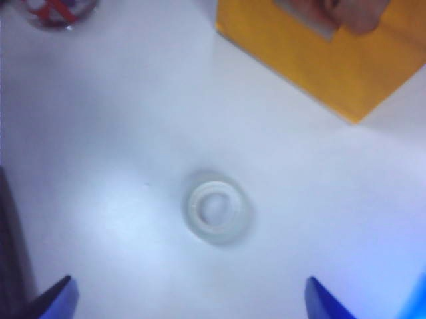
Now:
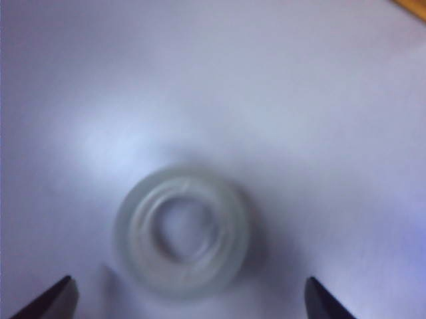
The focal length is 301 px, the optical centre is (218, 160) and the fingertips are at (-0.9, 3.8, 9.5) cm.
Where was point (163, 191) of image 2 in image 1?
[204, 188]
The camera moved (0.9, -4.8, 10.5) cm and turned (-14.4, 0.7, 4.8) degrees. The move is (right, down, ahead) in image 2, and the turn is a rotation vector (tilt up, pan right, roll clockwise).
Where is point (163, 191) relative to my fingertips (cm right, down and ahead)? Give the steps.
Same point in image 1: (204, 188)
Lens distortion: small
Without the rotation = (204, 188) rotated by (14.4, -0.7, -4.8) degrees = (199, 113)
Shift in y = 113 - 191 = -78 px
Pixels from centre = 113 - 160 = -47 px
Depth = (focal length * move down - pixels from centre * move ahead) / shift = (301 * (-4.8) - (-47) * 10.5) / (-78) = (-1444.8 - (-493.5)) / (-78) = -951.3 / (-78) = 12.2 cm
Right of the camera = (x - centre x) * depth / focal length = (163 - 218) * 12.2 / 301 = -2.2 cm
Down from the camera = (y - centre y) * depth / focal length = (191 - 160) * 12.2 / 301 = 1.3 cm
Offset = (right, down, depth) - fingertips = (-2.2, 1.3, 12.2) - (-0.9, 3.8, 9.5) = (-1.3, -2.5, 2.7) cm
Would the fingertips close on that exact spot? no
